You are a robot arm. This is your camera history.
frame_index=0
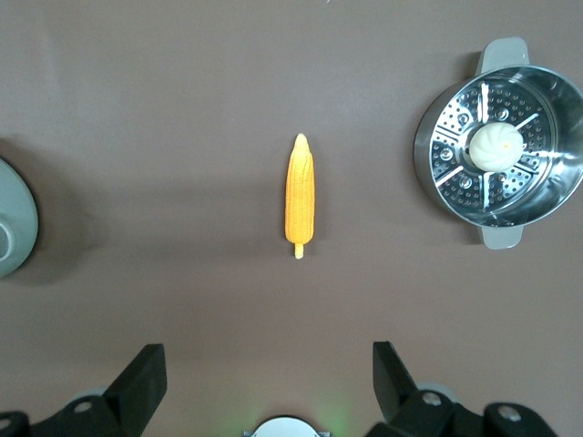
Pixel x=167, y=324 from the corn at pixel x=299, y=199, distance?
Roughly 35.9 cm

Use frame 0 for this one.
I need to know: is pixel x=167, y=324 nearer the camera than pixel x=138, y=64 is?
No

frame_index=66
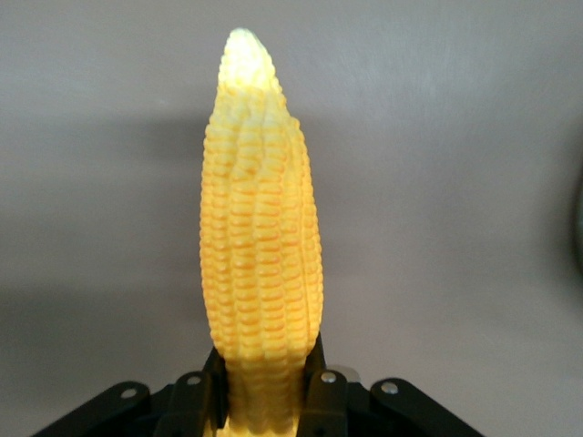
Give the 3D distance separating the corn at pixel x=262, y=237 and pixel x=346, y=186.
Roughly 14.8 cm

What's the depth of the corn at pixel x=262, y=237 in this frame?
Roughly 11.2 cm

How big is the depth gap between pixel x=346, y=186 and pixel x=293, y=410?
Roughly 12.4 cm

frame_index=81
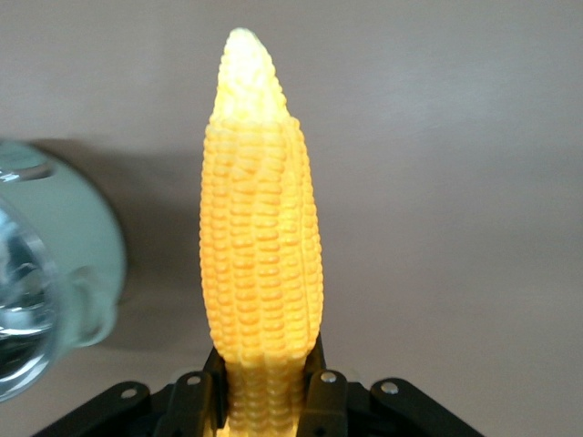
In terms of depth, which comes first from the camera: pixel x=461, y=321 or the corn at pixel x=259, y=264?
The corn at pixel x=259, y=264

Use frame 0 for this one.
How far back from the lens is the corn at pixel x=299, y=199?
Roughly 56.7 cm

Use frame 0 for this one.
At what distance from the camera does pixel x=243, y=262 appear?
Roughly 63.9 cm

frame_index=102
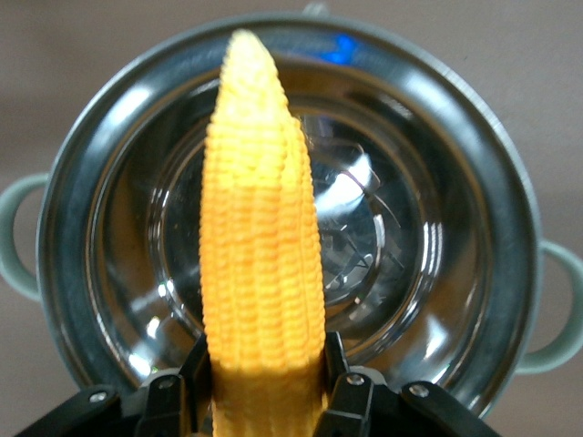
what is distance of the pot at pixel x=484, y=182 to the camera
Roughly 17.7 cm

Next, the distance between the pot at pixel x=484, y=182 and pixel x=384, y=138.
Roughly 7.2 cm

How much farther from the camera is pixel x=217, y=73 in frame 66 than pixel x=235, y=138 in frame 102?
10.2 cm

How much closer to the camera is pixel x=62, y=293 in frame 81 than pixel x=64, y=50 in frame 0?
26.1 cm

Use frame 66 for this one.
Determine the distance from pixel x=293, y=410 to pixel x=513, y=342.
Roughly 24.2 cm

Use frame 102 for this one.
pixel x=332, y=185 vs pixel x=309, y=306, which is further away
Pixel x=332, y=185

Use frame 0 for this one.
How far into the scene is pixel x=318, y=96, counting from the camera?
Roughly 56.7 cm

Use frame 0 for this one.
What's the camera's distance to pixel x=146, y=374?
Roughly 13.0 cm

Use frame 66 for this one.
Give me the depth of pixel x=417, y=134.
Roughly 23.6 cm

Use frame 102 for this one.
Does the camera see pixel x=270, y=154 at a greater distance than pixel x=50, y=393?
No

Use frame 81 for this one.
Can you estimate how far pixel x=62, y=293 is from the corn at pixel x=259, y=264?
Roughly 26.4 cm

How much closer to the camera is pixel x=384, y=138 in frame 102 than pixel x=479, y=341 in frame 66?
5.8 cm

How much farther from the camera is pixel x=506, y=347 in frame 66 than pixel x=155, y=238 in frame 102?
4.6 cm

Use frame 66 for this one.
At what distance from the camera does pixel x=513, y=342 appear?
Roughly 28.5 cm

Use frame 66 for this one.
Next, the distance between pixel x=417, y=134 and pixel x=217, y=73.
Roughly 13.9 cm

